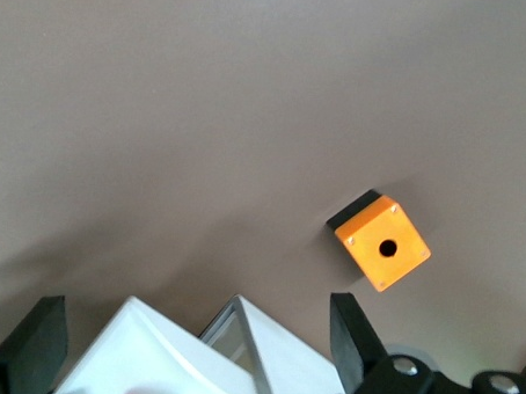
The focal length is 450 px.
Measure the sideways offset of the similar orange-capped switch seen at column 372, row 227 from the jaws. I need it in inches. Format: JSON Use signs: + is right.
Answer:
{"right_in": 6.7}
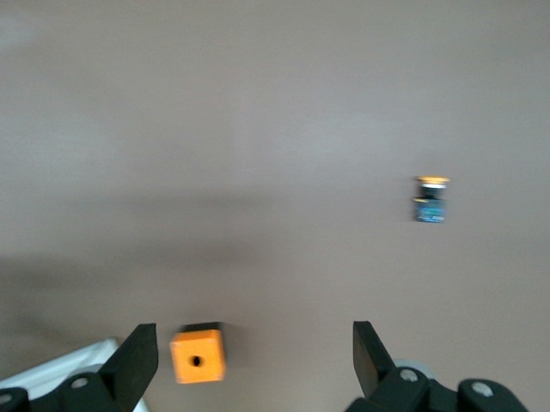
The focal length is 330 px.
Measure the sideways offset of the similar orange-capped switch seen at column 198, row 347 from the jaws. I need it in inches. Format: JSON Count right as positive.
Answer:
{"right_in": -4.7}
